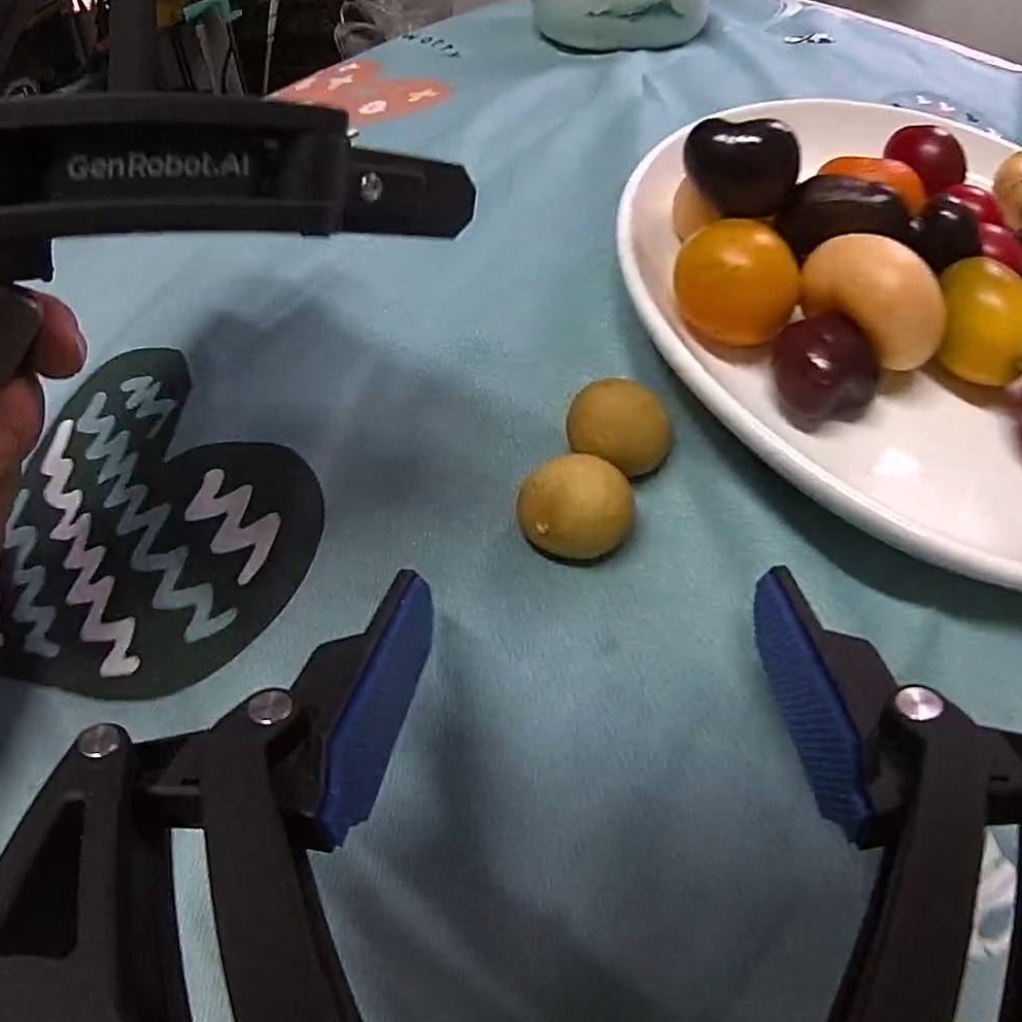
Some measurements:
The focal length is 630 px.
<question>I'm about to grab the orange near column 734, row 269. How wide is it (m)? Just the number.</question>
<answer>0.036</answer>
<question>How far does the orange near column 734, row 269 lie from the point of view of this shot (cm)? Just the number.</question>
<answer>16.9</answer>
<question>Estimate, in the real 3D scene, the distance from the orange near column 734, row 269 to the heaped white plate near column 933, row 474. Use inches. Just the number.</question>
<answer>3.2</answer>
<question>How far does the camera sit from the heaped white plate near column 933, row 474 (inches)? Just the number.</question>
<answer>6.3</answer>
